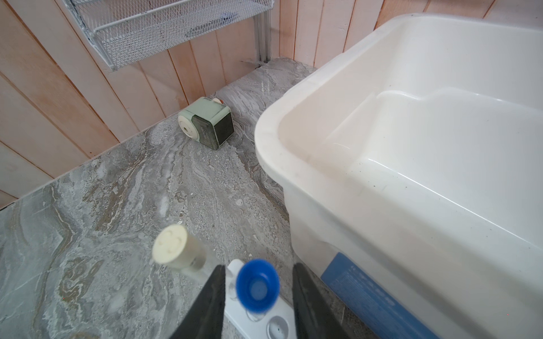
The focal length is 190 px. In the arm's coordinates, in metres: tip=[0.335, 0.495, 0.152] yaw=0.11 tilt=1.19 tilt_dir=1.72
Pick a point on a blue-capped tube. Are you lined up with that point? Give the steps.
Blue-capped tube: pixel (258, 286)
Spot straight below the gripper: (256, 274)
Gap right in the picture: about 0.003 m
Gap up in the picture: about -0.008 m
Picture right, in the arm's axes = (cos(yaw), sin(yaw)) = (cos(0.11), sin(0.11)) = (0.994, 0.110)
Picture up, in the arm's axes = (-sin(yaw), cos(yaw)) = (-0.110, 0.994)
Move = gap right * picture right + gap up * picture up = 0.003 * (0.994, 0.110) + (-0.008) * (-0.110, 0.994) = (0.004, -0.008) m
Target = tip + move = (0.335, 0.495) + (0.004, -0.008) = (0.339, 0.487) m
Length of the move = sqrt(0.004^2 + (-0.008)^2) = 0.009 m
Lined up (within 0.02 m)? 0.009 < 0.02, so yes
